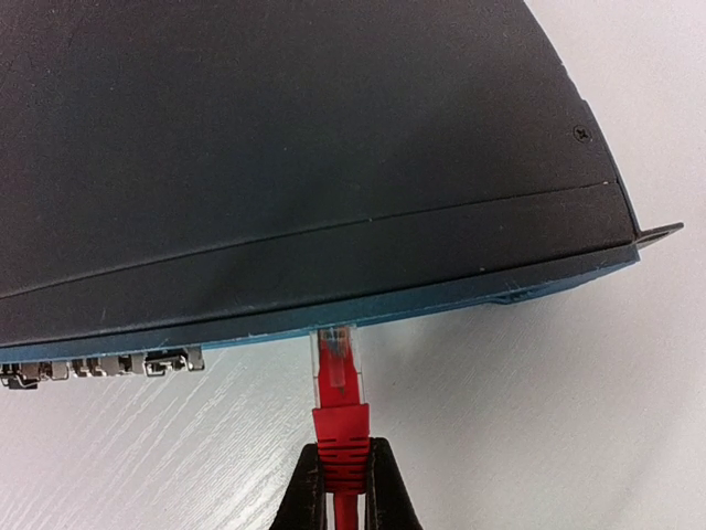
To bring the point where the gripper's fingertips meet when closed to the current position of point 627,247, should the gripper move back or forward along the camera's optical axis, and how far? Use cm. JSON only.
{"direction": "back", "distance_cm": 1.9}

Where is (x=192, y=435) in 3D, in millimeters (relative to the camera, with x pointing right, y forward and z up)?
(-52, 114, -58)

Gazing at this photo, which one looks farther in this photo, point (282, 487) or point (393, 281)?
point (282, 487)

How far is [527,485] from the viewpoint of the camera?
101 millimetres

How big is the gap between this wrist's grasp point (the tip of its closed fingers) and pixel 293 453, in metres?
0.025

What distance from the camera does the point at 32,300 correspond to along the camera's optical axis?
0.280 ft

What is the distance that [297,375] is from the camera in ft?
0.382

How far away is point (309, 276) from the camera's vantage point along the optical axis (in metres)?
0.079

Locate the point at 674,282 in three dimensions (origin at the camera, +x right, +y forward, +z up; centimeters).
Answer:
(13.0, 11.0, -0.6)

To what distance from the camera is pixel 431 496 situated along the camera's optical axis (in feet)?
0.340

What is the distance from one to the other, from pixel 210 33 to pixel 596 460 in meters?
0.193

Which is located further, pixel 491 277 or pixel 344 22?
pixel 344 22

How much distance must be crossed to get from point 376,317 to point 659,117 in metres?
0.171

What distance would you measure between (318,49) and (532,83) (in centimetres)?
6.0

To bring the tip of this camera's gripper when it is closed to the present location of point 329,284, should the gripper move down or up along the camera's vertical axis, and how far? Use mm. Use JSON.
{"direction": "up", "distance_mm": 48}

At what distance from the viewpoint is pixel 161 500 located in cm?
10.9

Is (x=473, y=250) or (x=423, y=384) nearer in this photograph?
(x=473, y=250)

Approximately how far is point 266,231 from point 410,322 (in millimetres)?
57

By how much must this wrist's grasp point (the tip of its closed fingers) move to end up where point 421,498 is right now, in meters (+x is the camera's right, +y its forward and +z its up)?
(0.025, 0.010, -0.022)

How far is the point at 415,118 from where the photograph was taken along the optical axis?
0.282 ft

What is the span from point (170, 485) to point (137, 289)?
0.259ft

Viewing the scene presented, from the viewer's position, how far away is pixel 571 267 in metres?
0.074

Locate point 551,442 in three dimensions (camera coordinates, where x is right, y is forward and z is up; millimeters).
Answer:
(68, 103, -58)

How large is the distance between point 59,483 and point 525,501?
0.606 ft

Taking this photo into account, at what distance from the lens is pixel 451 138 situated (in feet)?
0.276
